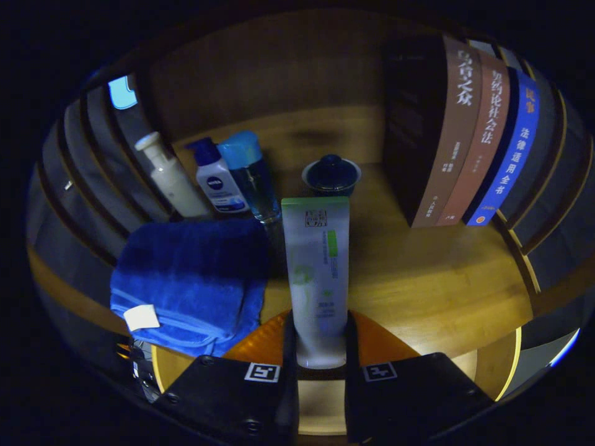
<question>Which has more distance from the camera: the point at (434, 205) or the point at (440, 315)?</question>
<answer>The point at (434, 205).</answer>
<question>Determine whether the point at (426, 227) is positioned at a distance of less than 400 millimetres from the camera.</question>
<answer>Yes.</answer>
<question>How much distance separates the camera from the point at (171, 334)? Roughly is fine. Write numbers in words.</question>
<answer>One hundred forty-one millimetres.</answer>
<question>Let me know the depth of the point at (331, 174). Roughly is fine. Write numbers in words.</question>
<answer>Two hundred thirty-five millimetres.</answer>
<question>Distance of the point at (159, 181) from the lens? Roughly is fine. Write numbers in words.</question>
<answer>Two hundred eighteen millimetres.</answer>
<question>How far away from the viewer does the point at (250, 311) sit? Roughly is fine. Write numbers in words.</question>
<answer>One hundred seventy-four millimetres.</answer>
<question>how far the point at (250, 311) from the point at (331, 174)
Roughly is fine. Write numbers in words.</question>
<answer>One hundred ninety-five millimetres.</answer>
